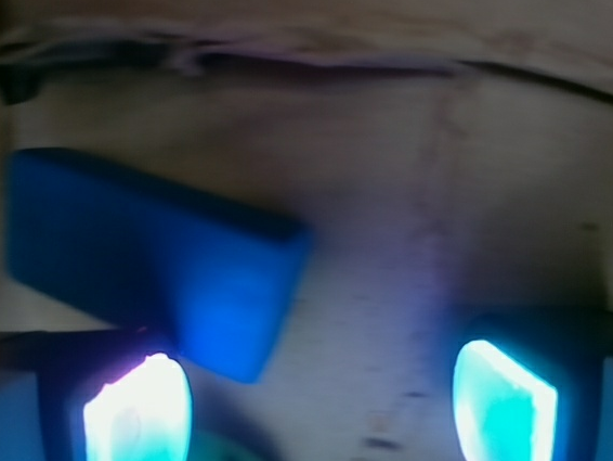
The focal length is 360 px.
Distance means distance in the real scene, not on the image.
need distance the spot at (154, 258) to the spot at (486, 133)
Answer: Approximately 65 millimetres.
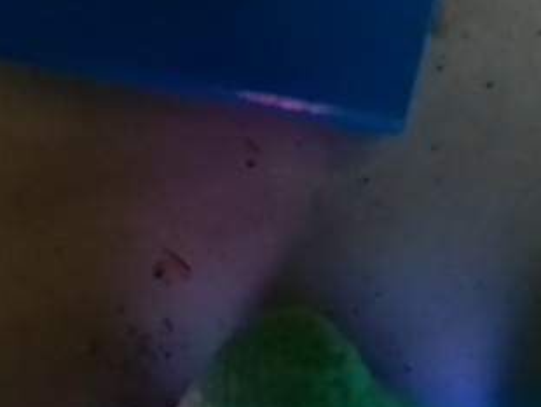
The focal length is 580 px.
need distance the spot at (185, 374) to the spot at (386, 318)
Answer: Approximately 24 millimetres.
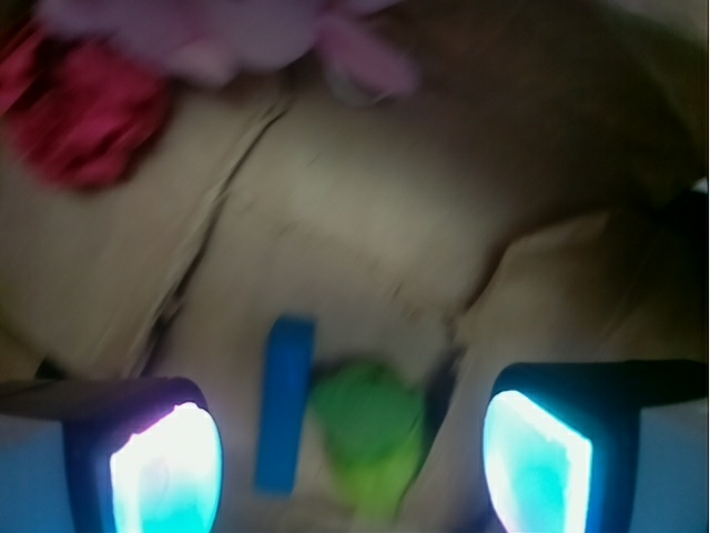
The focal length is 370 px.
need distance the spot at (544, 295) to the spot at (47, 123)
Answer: Approximately 189 millimetres.
